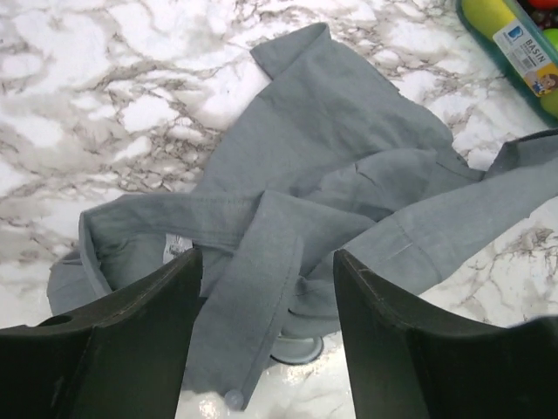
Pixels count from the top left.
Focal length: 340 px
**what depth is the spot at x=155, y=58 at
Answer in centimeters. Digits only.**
38.4

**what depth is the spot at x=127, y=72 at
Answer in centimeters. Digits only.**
37.0

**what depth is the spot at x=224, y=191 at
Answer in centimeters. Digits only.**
35.3

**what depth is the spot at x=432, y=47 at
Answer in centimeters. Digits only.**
53.0

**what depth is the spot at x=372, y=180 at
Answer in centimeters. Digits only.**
37.1

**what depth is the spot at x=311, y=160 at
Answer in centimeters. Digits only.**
40.4

